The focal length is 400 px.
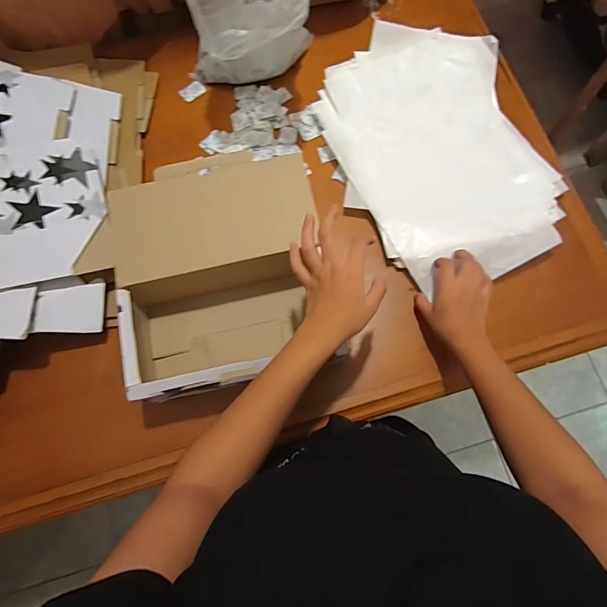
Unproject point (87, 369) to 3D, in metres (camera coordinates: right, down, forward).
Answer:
(-0.334, 0.102, 0.622)

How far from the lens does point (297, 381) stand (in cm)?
40.1

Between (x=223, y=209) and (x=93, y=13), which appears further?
(x=93, y=13)

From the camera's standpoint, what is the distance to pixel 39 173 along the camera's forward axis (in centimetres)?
57.2

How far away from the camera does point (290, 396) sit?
396 millimetres

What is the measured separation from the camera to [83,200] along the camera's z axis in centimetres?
57.8

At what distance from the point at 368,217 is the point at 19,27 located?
2.253 feet

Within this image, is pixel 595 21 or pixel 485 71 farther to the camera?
pixel 595 21

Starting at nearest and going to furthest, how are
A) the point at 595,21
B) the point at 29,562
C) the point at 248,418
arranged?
the point at 248,418
the point at 29,562
the point at 595,21

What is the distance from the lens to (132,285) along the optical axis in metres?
0.547

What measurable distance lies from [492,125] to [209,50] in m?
0.455

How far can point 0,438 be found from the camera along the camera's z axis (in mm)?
602

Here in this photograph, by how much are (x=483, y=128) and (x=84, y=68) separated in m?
0.687

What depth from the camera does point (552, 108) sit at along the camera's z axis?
1.779 m

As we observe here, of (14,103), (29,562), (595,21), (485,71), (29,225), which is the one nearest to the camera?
(29,225)

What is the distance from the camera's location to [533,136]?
0.679 m

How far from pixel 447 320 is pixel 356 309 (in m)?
0.167

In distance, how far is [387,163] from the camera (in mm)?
654

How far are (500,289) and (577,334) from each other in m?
0.128

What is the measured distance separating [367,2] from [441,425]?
112.7cm

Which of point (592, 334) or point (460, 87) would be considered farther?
point (460, 87)

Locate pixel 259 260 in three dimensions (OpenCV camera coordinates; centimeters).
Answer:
(-6.9, -6.7, 63.0)

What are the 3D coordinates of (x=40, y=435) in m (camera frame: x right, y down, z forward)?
(-0.397, 0.200, 0.607)
